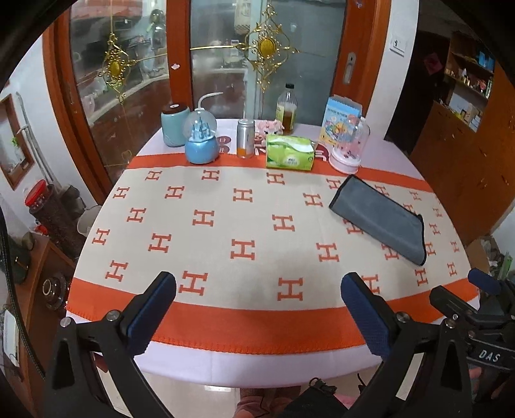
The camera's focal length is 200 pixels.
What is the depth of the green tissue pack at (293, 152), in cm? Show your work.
True size ≈ 13.5 cm
Opposite edges: (265, 150), (314, 155)
Apparent size = √((314 - 265)² + (155 - 150)²) = 49 px
Distance = focal length × true size / apparent size = 200 × 13.5 / 49 = 55.1 cm
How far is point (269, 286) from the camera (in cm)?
33.9
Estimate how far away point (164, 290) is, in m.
0.10
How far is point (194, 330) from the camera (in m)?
0.28
